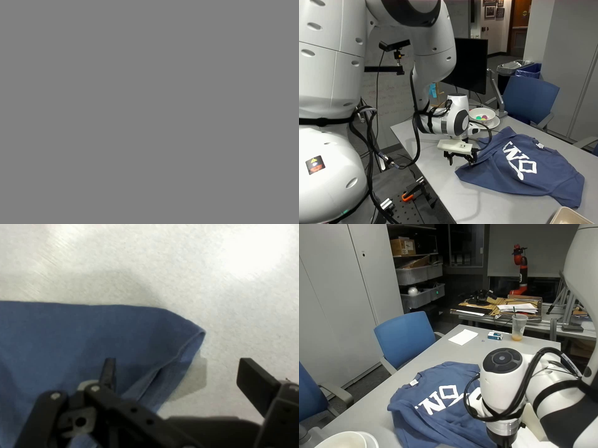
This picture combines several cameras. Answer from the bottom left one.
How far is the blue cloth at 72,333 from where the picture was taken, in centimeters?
20.4

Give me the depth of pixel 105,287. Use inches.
7.8

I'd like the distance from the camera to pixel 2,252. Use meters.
0.187

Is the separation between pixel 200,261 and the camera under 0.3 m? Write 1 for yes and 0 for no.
1

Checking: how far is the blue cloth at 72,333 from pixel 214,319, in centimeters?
12.8

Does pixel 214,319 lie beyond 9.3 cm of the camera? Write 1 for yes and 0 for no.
1

